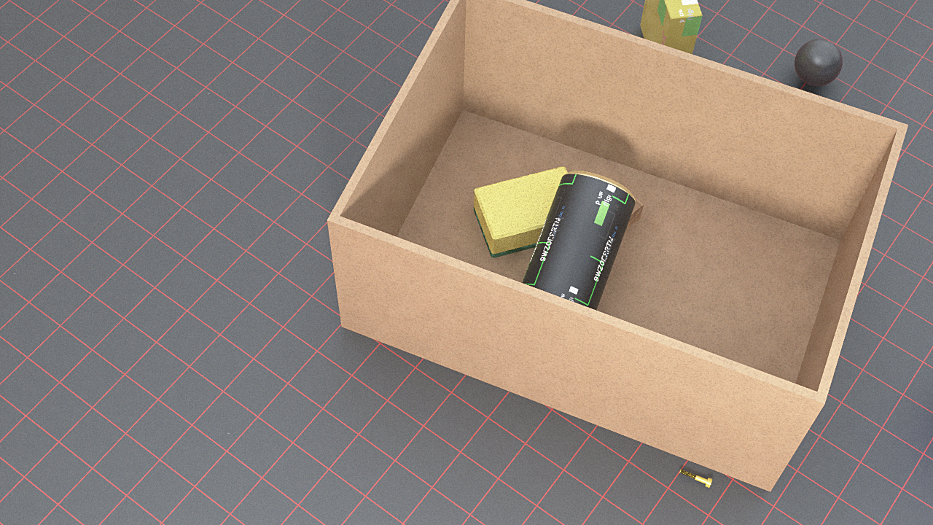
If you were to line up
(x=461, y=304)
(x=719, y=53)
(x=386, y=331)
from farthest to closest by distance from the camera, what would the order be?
(x=719, y=53), (x=386, y=331), (x=461, y=304)

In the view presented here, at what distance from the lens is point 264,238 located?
115.5 centimetres

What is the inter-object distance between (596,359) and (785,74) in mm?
437

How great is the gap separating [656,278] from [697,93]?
0.550 ft

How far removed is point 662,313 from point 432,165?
9.83 inches

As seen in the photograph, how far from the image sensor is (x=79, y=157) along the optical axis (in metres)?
1.195

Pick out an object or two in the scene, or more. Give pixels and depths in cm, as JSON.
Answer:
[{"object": "ball", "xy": [818, 62], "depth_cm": 121.9}, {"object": "box", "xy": [672, 22], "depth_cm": 118.4}]

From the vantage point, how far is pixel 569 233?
1.061m

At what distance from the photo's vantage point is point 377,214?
3.500 ft

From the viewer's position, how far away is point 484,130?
3.989 ft

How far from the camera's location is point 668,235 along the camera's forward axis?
116.1 cm

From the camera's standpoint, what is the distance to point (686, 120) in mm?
1112

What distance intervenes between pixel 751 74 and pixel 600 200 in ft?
0.512

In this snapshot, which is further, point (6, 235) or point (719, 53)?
point (719, 53)

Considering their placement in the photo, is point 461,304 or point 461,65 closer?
point 461,304

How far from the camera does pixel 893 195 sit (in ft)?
3.908

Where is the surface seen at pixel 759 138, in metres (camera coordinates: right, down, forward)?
(0.246, -0.105, 1.093)

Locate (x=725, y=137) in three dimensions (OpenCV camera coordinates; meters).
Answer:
(0.221, -0.107, 1.109)
